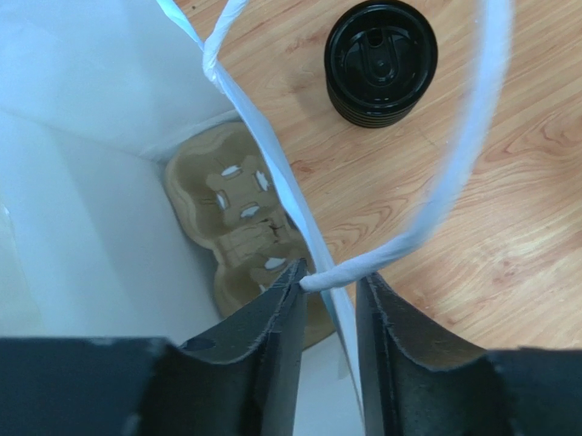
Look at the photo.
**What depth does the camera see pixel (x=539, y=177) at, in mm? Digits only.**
358

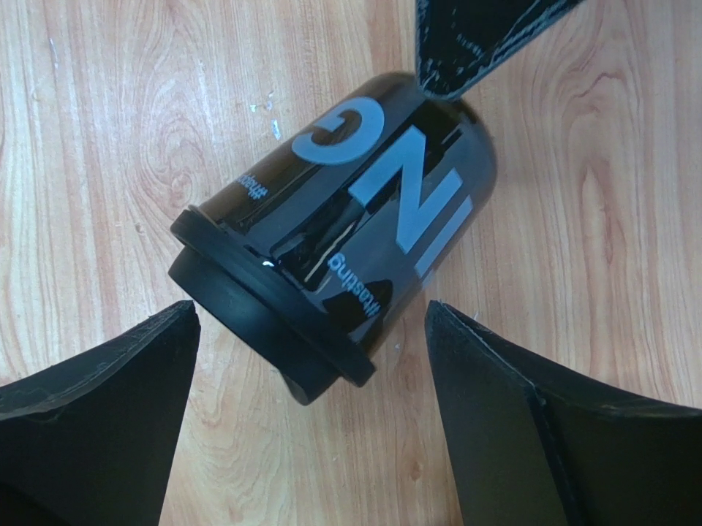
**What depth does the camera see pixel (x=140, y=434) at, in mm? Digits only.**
100

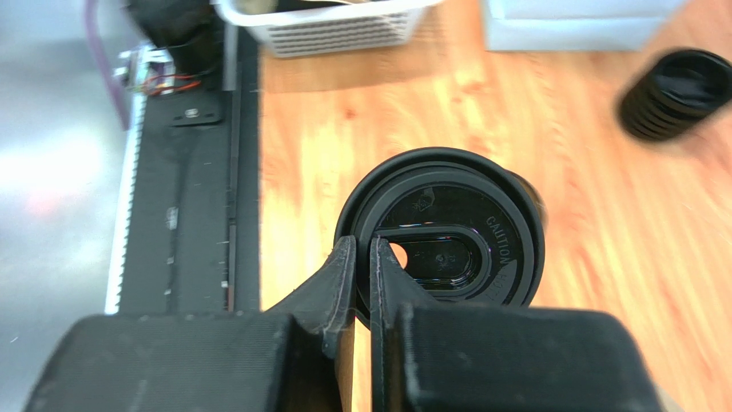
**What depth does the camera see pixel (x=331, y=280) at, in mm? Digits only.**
99

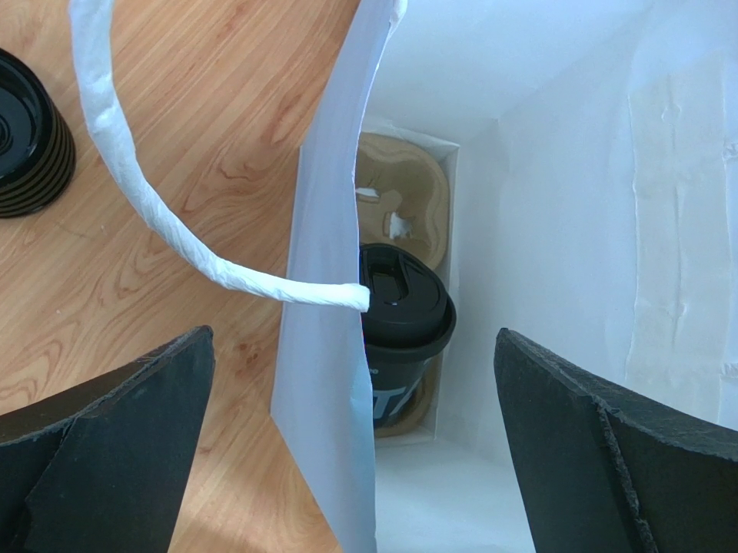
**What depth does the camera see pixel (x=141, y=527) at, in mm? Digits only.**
98

